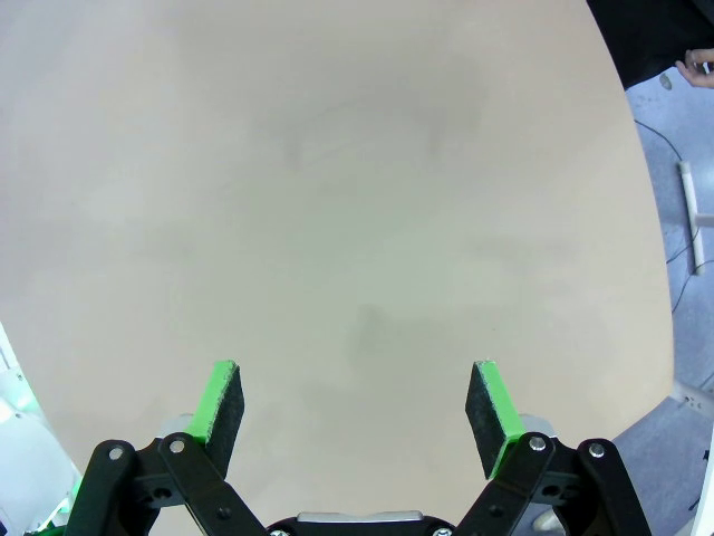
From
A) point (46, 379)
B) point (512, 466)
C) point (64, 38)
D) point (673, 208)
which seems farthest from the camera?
point (673, 208)

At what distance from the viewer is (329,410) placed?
0.981 ft

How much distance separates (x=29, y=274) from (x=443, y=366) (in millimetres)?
346

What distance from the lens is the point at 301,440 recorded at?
30.0 cm

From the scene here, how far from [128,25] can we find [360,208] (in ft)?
0.78

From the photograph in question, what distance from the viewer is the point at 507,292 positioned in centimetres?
30.3

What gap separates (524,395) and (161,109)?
14.58 inches

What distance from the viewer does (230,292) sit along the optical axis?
27.6 cm

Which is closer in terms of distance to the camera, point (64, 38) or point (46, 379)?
point (64, 38)

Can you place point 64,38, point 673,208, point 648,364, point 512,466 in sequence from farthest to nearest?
1. point 673,208
2. point 648,364
3. point 64,38
4. point 512,466

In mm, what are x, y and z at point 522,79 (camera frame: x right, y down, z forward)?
(133, -158, 281)

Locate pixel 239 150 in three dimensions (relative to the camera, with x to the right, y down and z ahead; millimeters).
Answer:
(-82, -87, 263)

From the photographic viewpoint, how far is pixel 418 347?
0.30 meters

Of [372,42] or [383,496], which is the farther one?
[383,496]

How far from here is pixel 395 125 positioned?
10.78 inches

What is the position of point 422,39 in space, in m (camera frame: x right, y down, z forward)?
(0.048, -0.178, 0.266)

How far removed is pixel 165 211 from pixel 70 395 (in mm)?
182

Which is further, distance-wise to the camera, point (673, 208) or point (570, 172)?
point (673, 208)

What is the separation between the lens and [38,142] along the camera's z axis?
0.776 feet

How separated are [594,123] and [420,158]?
0.17 metres

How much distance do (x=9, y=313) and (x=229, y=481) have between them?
0.794 ft

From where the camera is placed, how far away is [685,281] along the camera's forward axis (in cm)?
135.1

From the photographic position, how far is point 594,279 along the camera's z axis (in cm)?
31.3
